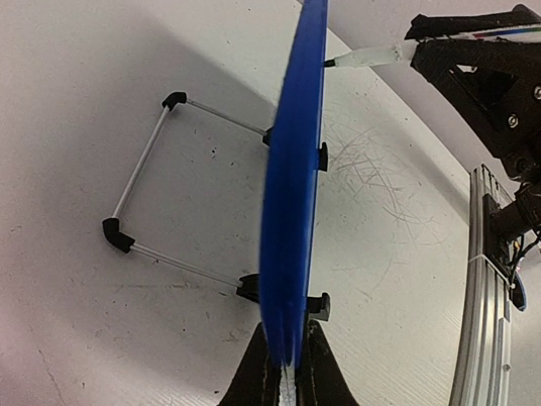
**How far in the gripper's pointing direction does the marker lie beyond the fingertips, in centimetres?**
Looks like 7.9 centimeters.

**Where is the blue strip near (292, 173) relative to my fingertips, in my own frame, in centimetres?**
Approximately 0.0 centimeters left, 6.1 centimeters up and 1.4 centimeters back.

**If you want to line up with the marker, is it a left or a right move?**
Right!

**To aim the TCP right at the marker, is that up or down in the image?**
Move the hand up.

